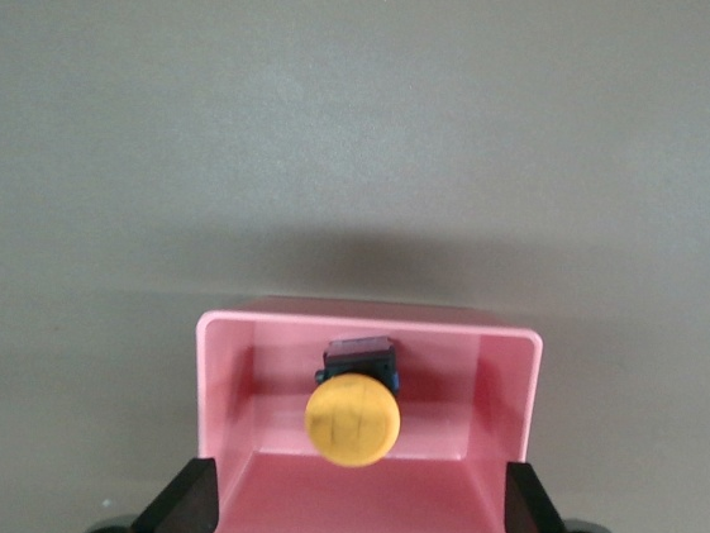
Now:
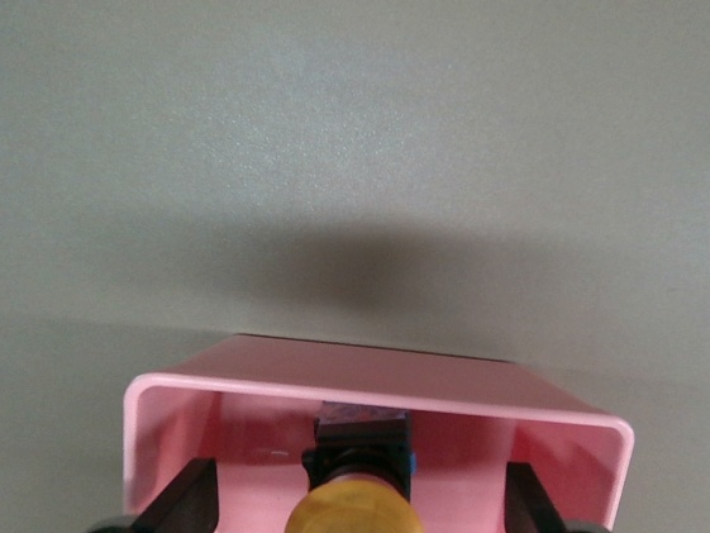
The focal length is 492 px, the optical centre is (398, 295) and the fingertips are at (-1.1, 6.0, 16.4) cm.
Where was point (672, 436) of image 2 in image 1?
[602, 361]
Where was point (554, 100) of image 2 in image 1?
[492, 107]
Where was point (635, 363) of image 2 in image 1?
[569, 306]
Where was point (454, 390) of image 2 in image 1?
[417, 319]
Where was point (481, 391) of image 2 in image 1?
[436, 320]
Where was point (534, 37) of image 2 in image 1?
[473, 61]
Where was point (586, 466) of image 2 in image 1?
[513, 370]
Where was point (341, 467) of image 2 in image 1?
[342, 373]
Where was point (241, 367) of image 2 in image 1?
[270, 307]
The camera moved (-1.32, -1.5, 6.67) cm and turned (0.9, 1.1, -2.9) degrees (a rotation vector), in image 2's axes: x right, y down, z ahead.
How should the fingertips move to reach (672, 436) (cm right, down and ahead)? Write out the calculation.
Match in image 1: (602, 361)
Lens distortion: small
Without the rotation = (602, 361) rotated by (-0.9, -1.1, 2.9) degrees = (588, 378)
Shift in x = 588 − 672 = -84 px
Pixels from centre = 588 − 398 = 190 px
Depth = (focal length × move right − pixels from centre × move ahead) ÷ shift = (492 × (-1.32) − 190 × 6.67) ÷ (-84) = (-649.44 − 1267.3) ÷ (-84) = -1916.74 ÷ (-84) = 22.8 cm
Right of the camera ≈ 12.8 cm
Down from the camera ≈ 6.6 cm
From the fingertips = (right, down, depth) − fingertips = (12.8, 6.6, 22.8) − (-1.1, 6.0, 16.4) = (13.9, 0.6, 6.4) cm
Between the fingers? no
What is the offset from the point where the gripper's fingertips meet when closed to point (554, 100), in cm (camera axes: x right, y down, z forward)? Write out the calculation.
Match in image 1: (492, 107)
Lens distortion: small
Without the rotation = (492, 107) rotated by (-0.9, -1.1, 2.9) degrees = (491, 121)
Shift in x = 491 − 554 = -63 px
Pixels from centre = 491 − 398 = 93 px
Depth = (focal length × move right − pixels from centre × move ahead) ÷ shift = (492 × (-1.32) − 93 × 6.67) ÷ (-63) = (-649.44 − 620.31) ÷ (-63) = -1269.75 ÷ (-63) = 20.2 cm
Right of the camera = (x − centre x) × depth ÷ focal length = (554 − 398) × 20.2 ÷ 492 = 6.4 cm
Down from the camera = (y − centre y) × depth ÷ focal length = (100 − 295) × 20.2 ÷ 492 = -8.0 cm
From the fingertips = (right, down, depth) − fingertips = (6.4, -8.0, 20.2) − (-1.1, 6.0, 16.4) = (7.5, -14.0, 3.8) cm
Between the fingers? no
